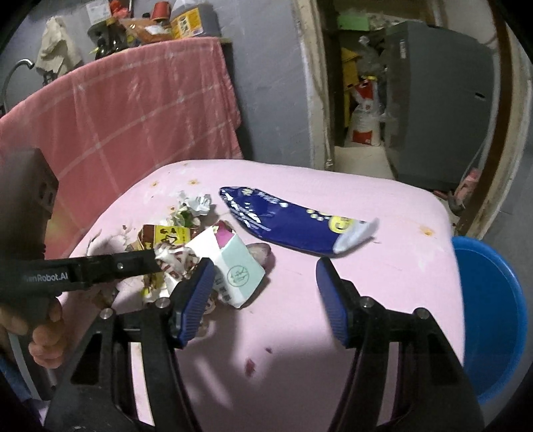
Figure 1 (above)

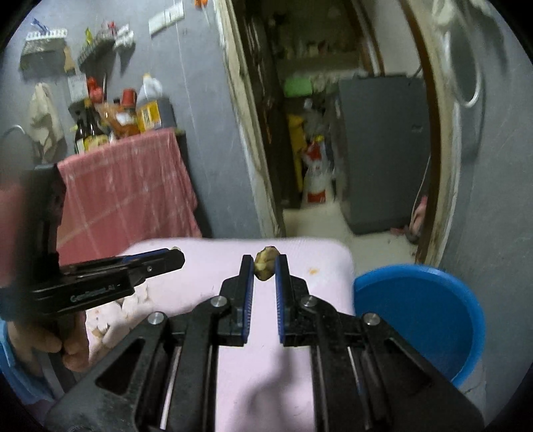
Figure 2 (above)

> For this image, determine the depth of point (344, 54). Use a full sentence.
As far as I can tell, point (344, 54) is 1.325 meters from the camera.
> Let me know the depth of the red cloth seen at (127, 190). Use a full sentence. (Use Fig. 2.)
Along the camera's viewing axis, the red cloth seen at (127, 190) is 0.427 meters out.
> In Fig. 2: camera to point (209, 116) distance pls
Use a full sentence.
The estimated depth of point (209, 116) from the camera is 0.623 meters.
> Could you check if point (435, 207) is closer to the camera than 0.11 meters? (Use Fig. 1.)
No
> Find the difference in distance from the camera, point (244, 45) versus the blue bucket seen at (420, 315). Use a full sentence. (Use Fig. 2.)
From the viewpoint, point (244, 45) is farther than the blue bucket seen at (420, 315) by approximately 0.265 meters.
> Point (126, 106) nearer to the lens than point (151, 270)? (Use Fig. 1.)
No
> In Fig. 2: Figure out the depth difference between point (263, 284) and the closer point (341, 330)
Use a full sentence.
The extra depth of point (263, 284) over point (341, 330) is 0.180 meters.
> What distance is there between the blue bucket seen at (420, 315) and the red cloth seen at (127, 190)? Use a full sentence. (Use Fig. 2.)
The estimated distance from the red cloth seen at (127, 190) to the blue bucket seen at (420, 315) is 0.726 meters.
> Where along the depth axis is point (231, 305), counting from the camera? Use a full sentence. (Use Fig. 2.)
From where the picture was taken, point (231, 305) is about 0.079 meters away.
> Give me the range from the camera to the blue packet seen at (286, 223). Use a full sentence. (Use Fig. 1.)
The depth of the blue packet seen at (286, 223) is 0.179 meters.
